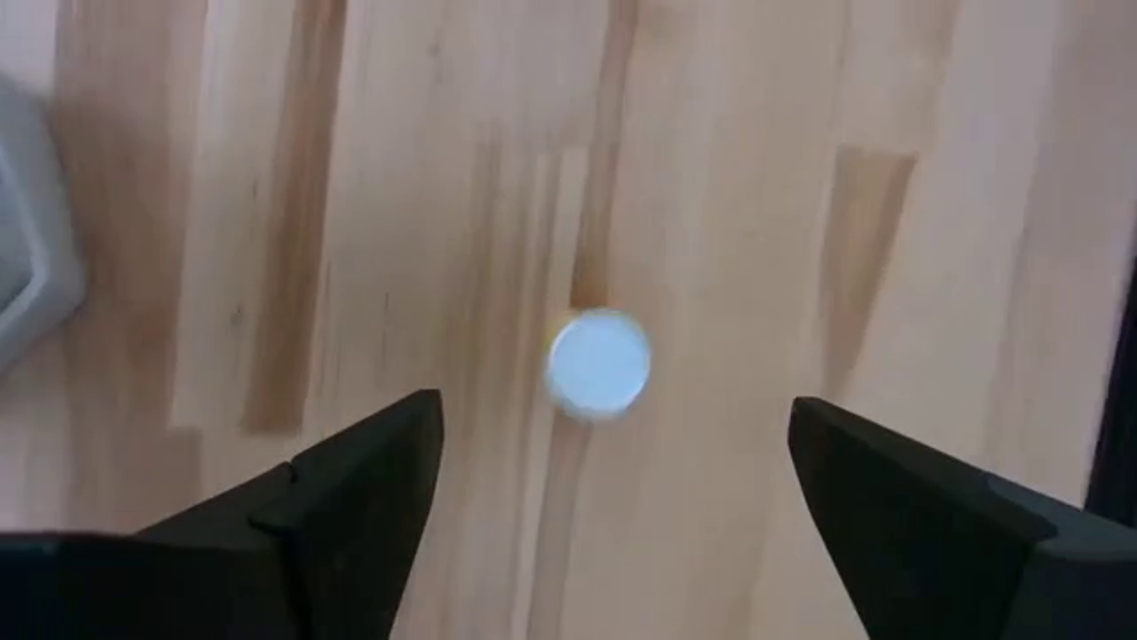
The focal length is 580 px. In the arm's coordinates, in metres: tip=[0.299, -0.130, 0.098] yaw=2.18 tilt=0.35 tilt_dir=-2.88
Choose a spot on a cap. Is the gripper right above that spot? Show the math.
Cap: at (597, 363)
Where the gripper would land: (588, 392)
Gap right in the picture ≈ 0.003 m
Gap up in the picture ≈ 0.008 m
Picture right, in the arm's axes = (cos(yaw), sin(yaw)) = (cos(2.18), sin(2.18)) = (-0.572, 0.820)
Picture up, in the arm's axes = (-sin(yaw), cos(yaw)) = (-0.820, -0.572)
Move = gap right × picture right + gap up × picture up = 0.003 × (-0.572, 0.820) + 0.008 × (-0.820, -0.572) = (-0.008, -0.002) m
Target = tip + move = (0.299, -0.130) + (-0.008, -0.002) = (0.291, -0.132) m
Length of the move = √((-0.008)² + (-0.002)²) = 0.008 m
Lined up (within 0.02 m)? 0.008 < 0.02, so yes
